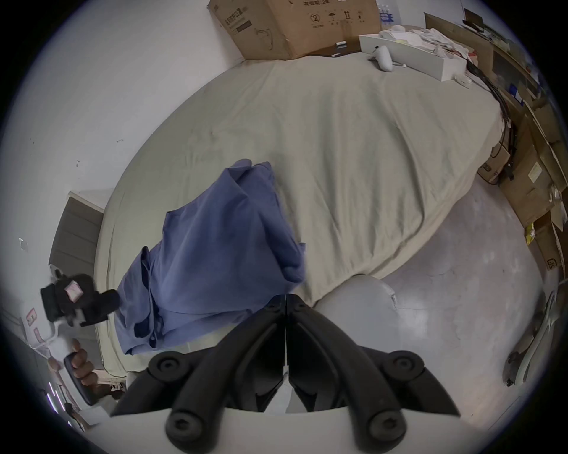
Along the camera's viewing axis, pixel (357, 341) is 11 centimeters out.
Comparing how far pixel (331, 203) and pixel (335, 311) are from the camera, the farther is pixel (331, 203).
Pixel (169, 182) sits 31 centimeters from the camera.
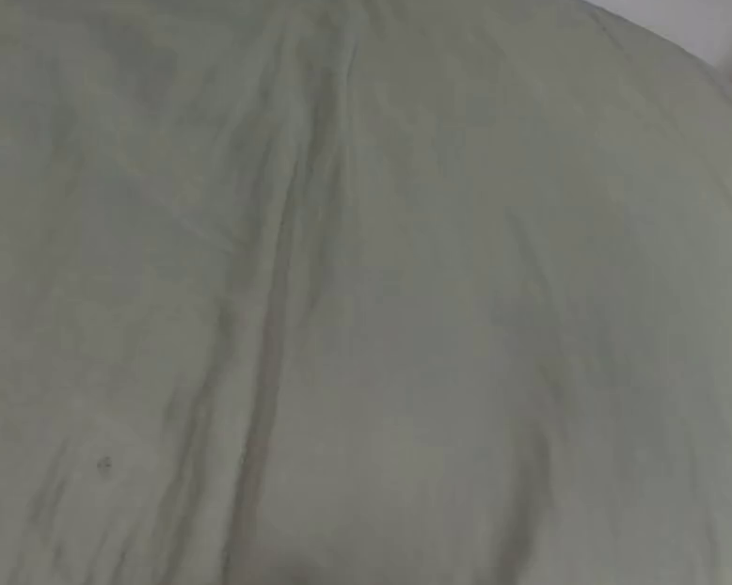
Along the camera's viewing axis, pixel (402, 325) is 16 centimeters out.
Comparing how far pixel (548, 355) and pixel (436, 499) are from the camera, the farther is pixel (548, 355).
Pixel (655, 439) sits 16 centimeters from the camera.
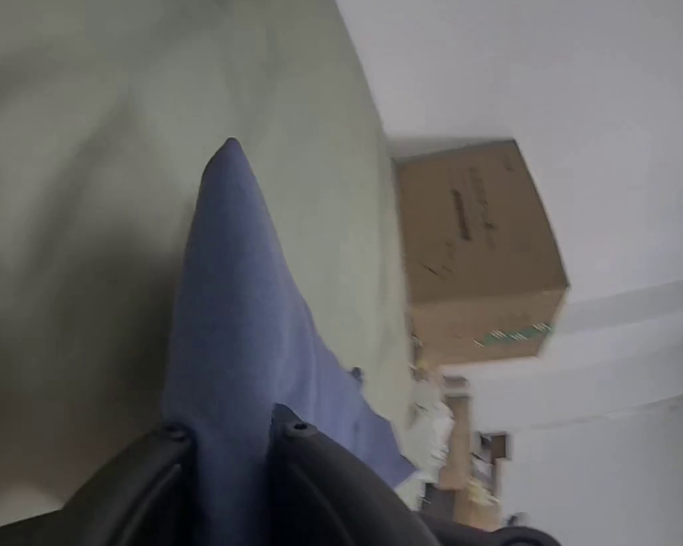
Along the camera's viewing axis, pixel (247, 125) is 22 centimeters out.
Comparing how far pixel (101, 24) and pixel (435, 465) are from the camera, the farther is pixel (435, 465).
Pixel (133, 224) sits 12 centimeters from the camera.
